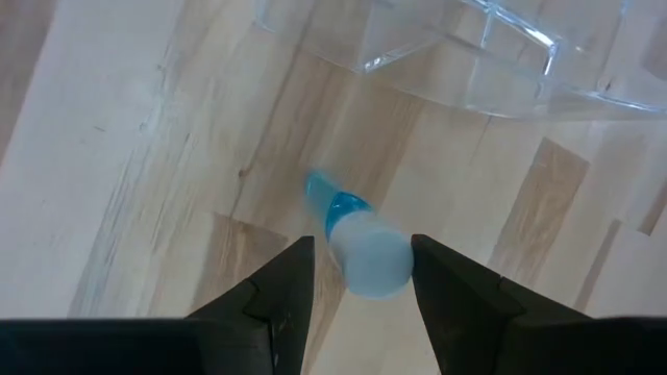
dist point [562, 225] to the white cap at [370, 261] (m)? 0.199 metres.
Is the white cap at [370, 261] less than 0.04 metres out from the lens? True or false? False.
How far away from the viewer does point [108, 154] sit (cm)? 15.6 centimetres.
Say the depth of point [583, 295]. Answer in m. 0.249 metres.
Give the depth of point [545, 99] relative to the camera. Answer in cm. 21.3 centimetres.
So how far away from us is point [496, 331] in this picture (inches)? 2.4 inches.
